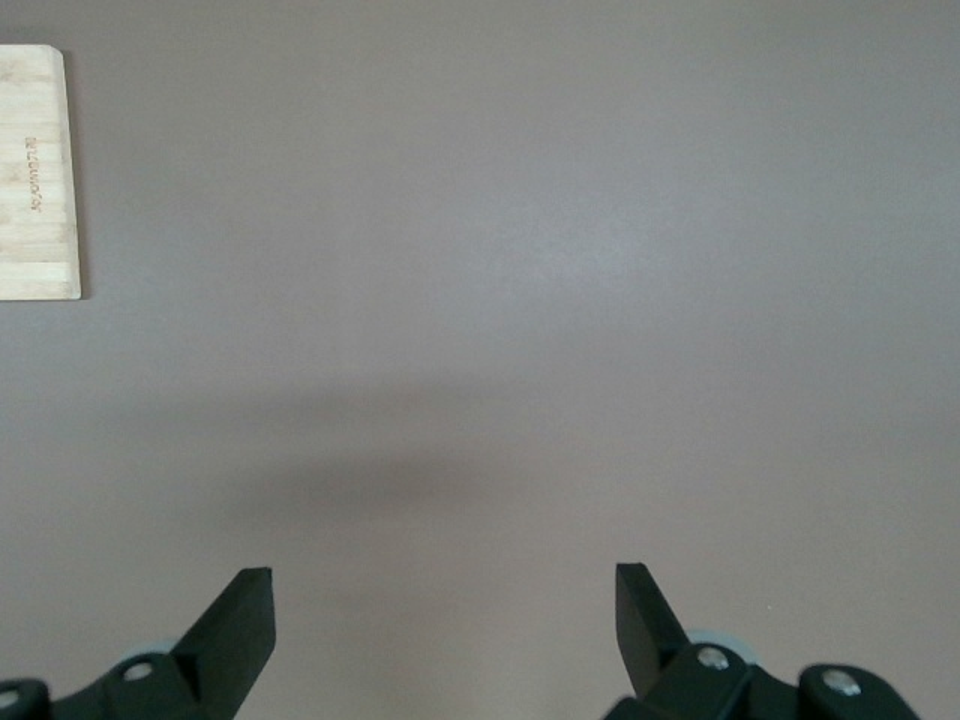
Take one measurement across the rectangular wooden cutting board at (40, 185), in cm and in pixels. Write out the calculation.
Physical size ≈ 23.9 cm
Edge pixels: (40, 45), (40, 299)
Size in pixels = 299 - 45 = 254 px
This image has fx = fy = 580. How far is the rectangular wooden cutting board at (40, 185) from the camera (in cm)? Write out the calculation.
Distance = focal length × physical size / size in pixels = 580 × 23.9 / 254 = 54.6 cm
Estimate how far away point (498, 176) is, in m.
0.567
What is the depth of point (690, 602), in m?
0.606
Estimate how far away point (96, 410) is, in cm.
58.7
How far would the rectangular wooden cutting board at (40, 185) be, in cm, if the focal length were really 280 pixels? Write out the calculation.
Distance = focal length × physical size / size in pixels = 280 × 23.9 / 254 = 26.3 cm
